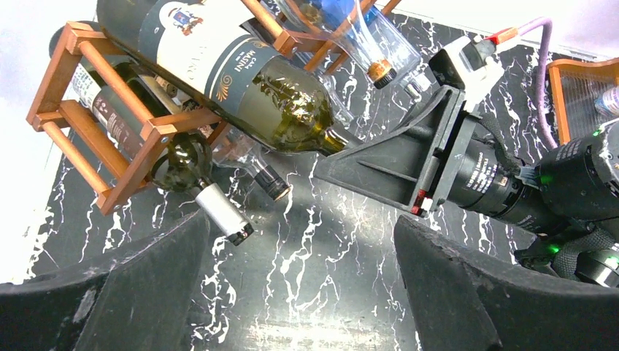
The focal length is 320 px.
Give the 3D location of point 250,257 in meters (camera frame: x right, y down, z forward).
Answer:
(-0.081, 0.120, 0.485)

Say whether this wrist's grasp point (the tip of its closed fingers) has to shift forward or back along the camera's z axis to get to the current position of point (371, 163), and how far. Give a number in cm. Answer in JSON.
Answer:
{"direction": "forward", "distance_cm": 10.0}

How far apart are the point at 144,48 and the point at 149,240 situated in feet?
0.731

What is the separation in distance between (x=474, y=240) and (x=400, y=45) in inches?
14.48

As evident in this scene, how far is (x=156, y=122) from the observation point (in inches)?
10.62

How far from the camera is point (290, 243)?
1.641 feet

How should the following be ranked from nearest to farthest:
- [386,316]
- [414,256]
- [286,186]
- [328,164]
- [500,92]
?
[414,256], [328,164], [286,186], [386,316], [500,92]

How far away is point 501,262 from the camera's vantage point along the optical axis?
0.088 meters

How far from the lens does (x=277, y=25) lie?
0.317m

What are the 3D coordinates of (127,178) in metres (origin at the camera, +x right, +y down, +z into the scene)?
(-0.165, -0.001, 0.293)

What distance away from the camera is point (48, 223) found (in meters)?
0.444

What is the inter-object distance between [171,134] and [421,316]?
246 millimetres

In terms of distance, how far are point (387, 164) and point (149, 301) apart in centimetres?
19.8

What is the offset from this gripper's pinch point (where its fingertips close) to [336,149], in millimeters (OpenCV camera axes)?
(29, -42, 114)

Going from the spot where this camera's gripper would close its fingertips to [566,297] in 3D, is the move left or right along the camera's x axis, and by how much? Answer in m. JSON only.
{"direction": "right", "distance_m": 0.046}

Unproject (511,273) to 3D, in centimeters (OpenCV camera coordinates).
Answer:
(5.2, 2.4, 7.9)

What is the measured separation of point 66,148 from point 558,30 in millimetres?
913

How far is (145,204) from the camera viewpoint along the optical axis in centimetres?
47.3

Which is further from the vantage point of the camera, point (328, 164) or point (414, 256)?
point (328, 164)

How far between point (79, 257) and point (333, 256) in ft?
1.223

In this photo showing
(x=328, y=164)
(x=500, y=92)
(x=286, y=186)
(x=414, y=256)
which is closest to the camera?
(x=414, y=256)

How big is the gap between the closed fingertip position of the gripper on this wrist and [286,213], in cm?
36.3

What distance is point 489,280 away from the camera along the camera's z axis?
0.242 ft

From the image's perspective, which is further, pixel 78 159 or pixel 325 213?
pixel 325 213

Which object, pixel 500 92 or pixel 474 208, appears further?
pixel 500 92

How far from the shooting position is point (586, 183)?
0.653ft

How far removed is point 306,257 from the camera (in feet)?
1.641
